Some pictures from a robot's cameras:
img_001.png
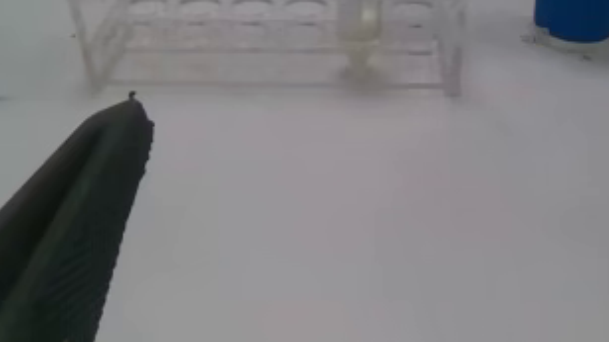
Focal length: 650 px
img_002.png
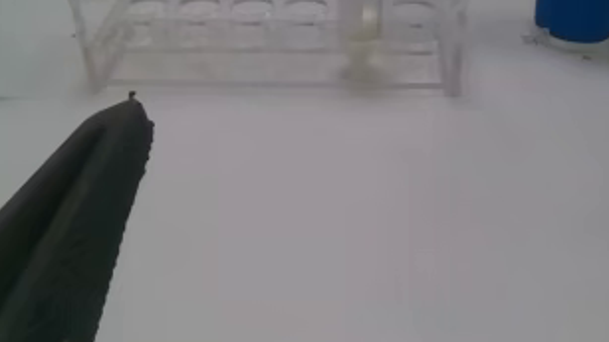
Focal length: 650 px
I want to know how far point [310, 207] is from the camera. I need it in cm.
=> 33.2 centimetres.
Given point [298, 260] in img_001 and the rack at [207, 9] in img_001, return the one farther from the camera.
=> The rack at [207, 9] in img_001.
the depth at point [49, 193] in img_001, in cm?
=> 9.3 centimetres.
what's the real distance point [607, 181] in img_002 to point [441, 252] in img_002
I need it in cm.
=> 11.0 centimetres.
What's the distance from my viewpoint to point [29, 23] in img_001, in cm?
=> 50.0 centimetres.
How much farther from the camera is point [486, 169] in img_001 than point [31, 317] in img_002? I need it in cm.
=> 27.4 centimetres.
